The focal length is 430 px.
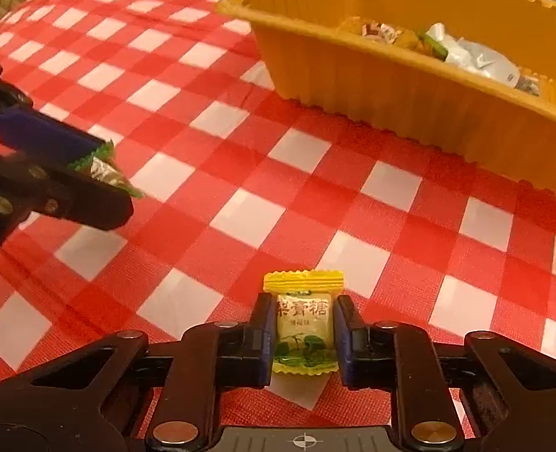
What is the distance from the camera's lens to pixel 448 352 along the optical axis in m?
0.090

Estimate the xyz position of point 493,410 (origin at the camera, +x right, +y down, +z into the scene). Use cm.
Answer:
(3.8, 3.4, 6.7)

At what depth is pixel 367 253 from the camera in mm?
201

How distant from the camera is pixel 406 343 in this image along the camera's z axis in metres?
0.088

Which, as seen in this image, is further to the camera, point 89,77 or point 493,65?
point 89,77

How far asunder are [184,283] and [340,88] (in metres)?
0.138

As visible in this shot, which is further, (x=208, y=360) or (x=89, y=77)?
(x=89, y=77)

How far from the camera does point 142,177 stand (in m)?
0.230

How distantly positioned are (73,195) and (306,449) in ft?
0.416

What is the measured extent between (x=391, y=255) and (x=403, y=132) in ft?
0.284

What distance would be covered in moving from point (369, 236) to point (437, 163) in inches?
2.79

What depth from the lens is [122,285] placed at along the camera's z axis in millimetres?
187

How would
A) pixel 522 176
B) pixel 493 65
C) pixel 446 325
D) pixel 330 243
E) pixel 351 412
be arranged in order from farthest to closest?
1. pixel 493 65
2. pixel 522 176
3. pixel 330 243
4. pixel 446 325
5. pixel 351 412

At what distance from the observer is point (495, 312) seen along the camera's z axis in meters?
0.180

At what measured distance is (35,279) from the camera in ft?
0.607

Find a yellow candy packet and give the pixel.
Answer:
(304, 326)

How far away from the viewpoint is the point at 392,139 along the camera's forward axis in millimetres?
252

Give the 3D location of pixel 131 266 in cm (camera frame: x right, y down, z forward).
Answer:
(-6.7, 1.9, 19.4)
